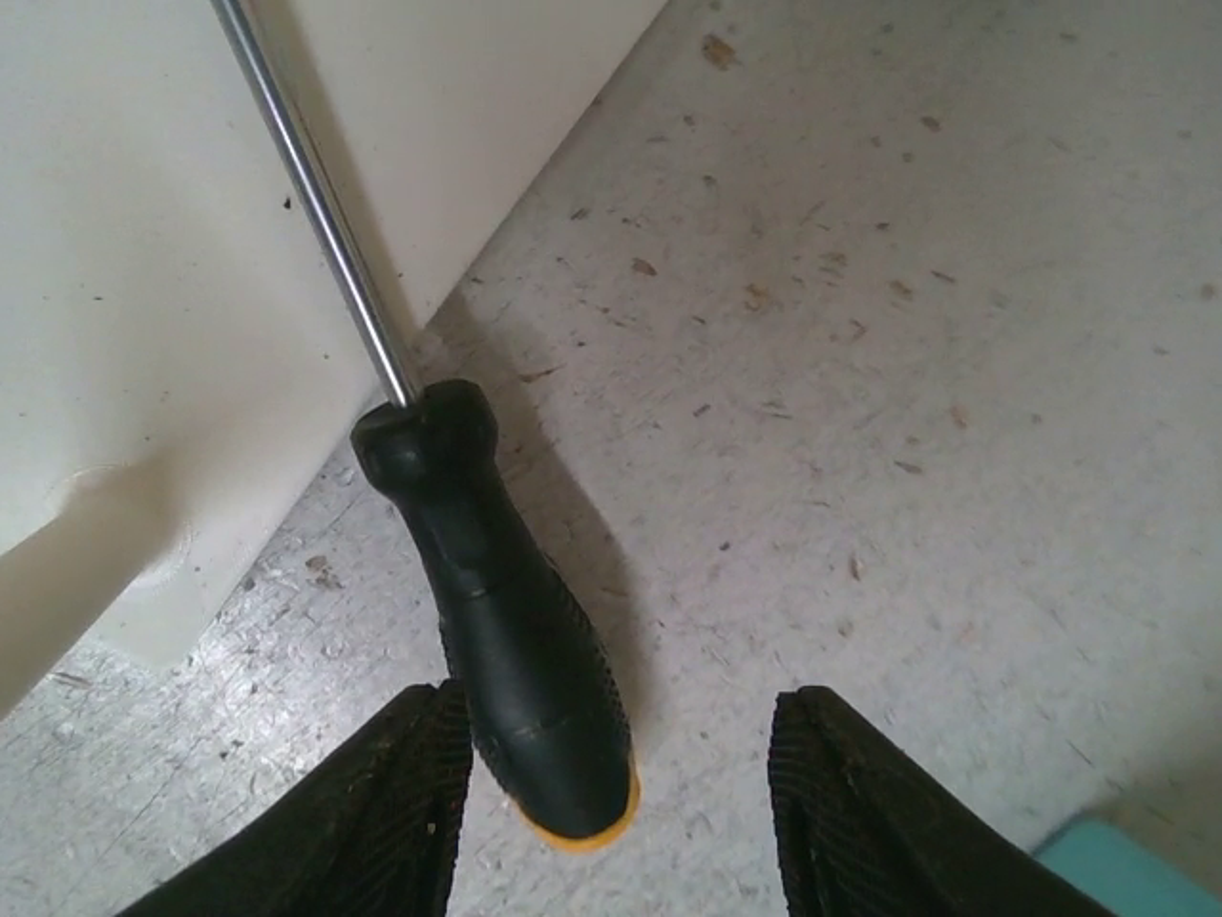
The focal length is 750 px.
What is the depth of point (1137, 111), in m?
0.16
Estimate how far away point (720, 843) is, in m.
0.18
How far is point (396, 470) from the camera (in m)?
0.12
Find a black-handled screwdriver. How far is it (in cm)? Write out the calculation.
Pixel: (524, 650)
Edge pixels: (354, 445), (482, 393)
Size in pixels = √((482 - 354)² + (445 - 393)²) = 138 px
Physical size ≈ 2.2 cm
Depth = focal length × physical size / size in pixels = 750 × 2.2 / 138 = 12.0 cm
